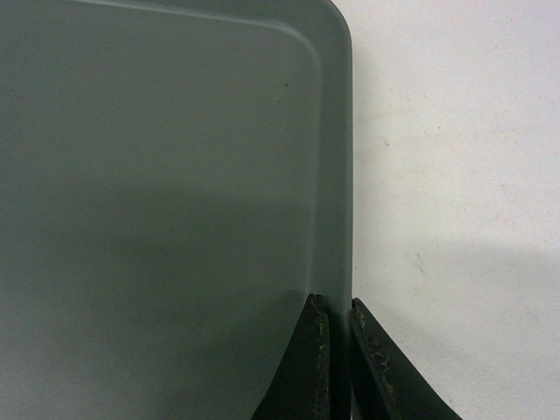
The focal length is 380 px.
d_depth(the tray at (153, 179), point (132, 349))	2.5 cm
more remote of point (33, 331) and point (438, 136)	point (438, 136)
point (196, 395) depth from viewpoint	9.4 cm
point (203, 59) observed depth	14.7 cm
